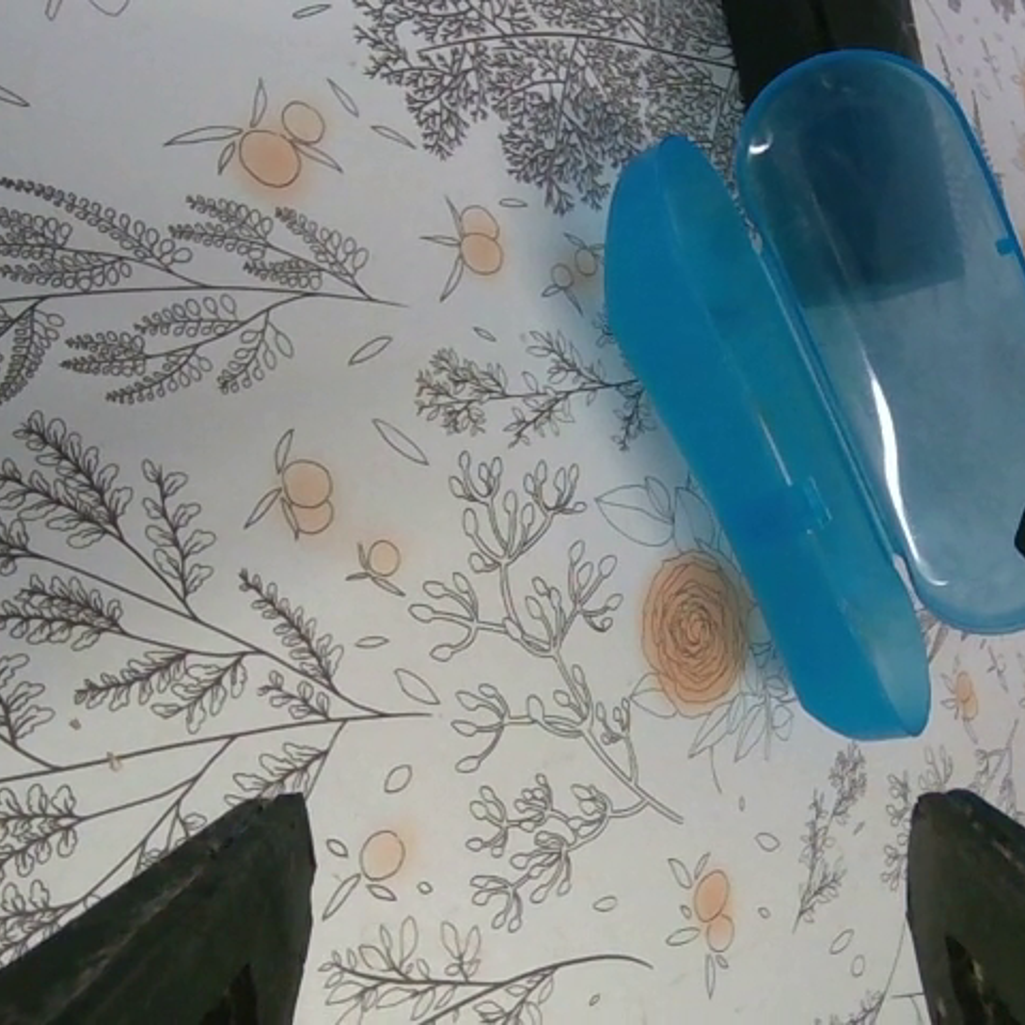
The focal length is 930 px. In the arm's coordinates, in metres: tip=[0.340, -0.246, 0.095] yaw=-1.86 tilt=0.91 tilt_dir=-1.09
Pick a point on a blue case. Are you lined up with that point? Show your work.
Blue case: pixel (842, 357)
Where the gripper would land, going straight down: (270, 768)
Offset right in the picture ≈ 0.124 m
Offset up in the picture ≈ 0.090 m
Picture right, in the arm's axes = (cos(yaw), sin(yaw)) = (cos(-1.86), sin(-1.86)) = (-0.285, -0.958)
Picture up, in the arm's axes = (-sin(yaw), cos(yaw)) = (0.958, -0.285)
Move = offset right × picture right + offset up × picture up = 0.124 × (-0.285, -0.958) + 0.090 × (0.958, -0.285) = (0.051, -0.144) m
New position = tip + move = (0.340, -0.246) + (0.051, -0.144) = (0.391, -0.390) m
Length of the move = √(0.051² + (-0.144)²) = 0.153 m
Lined up (within 0.02 m)? 0.153 ≥ 0.02, so no
